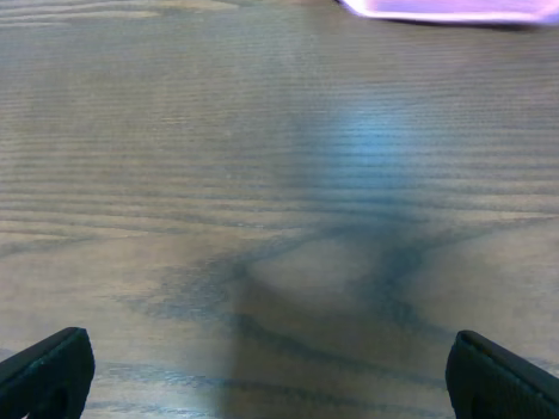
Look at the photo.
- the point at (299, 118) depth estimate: 0.240 metres
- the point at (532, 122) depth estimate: 0.228 metres
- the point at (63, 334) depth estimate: 0.084 metres
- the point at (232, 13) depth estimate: 0.284 metres
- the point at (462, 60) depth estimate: 0.250 metres
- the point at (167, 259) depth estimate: 0.209 metres
